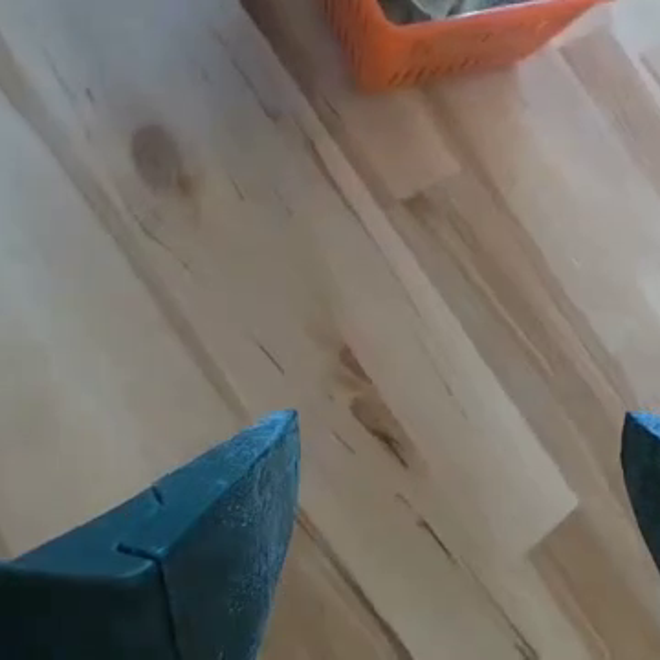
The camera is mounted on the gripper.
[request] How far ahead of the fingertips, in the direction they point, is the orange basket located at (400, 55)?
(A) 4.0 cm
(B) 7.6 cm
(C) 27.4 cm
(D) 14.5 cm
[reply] (D)
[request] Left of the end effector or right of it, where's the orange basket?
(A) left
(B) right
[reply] (A)
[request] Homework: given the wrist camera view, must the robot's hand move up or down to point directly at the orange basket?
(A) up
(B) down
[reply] (A)
